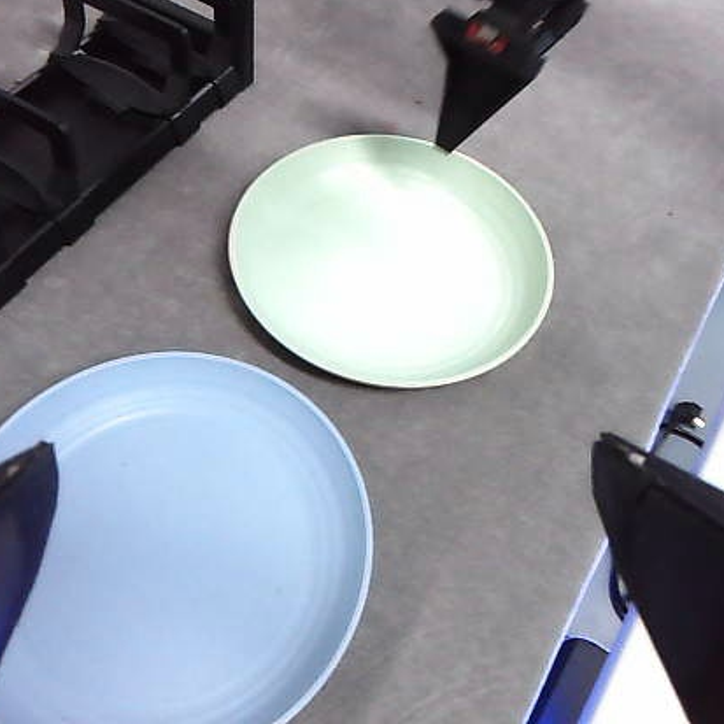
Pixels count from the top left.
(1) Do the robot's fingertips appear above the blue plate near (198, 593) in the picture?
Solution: Yes.
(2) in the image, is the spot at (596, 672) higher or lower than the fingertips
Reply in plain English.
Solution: In the image, the spot at (596, 672) appears lower than the fingertips.
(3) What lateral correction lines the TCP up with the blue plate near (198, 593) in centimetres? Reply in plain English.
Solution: 6.1 cm left to line up with the blue plate near (198, 593).
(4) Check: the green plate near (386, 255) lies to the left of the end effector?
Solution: No
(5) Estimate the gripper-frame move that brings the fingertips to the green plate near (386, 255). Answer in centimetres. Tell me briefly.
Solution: It's 3.8 cm right, 7.8 cm down and 37.6 cm forward.
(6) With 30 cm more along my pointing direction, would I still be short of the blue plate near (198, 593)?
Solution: No
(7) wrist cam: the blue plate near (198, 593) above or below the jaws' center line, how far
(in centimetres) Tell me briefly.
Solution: Just 19.1 cm down.
